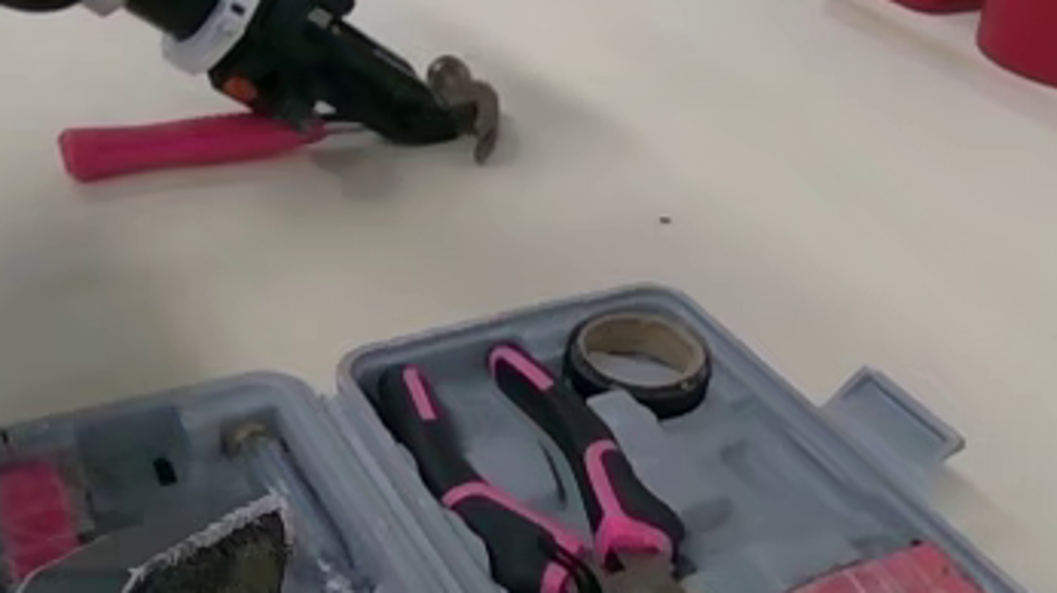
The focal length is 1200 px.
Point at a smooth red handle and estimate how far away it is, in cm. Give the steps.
Position in the image: (99, 154)
Endpoints: (63, 157), (325, 132)
Size in the image = √((325 - 63)² + (157 - 132)²) = 263 px
Real size ≈ 10.1 cm
Depth = focal length · real size / size in the image = 1200 · 10.1 / 263 = 46.1 cm
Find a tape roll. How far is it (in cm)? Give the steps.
Position in the image: (606, 340)
Endpoints: (569, 340), (710, 381)
Size in the image = √((710 - 569)² + (381 - 340)²) = 147 px
Real size ≈ 4.4 cm
Depth = focal length · real size / size in the image = 1200 · 4.4 / 147 = 35.9 cm
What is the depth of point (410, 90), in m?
0.48
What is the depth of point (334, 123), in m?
0.50
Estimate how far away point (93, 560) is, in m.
0.08
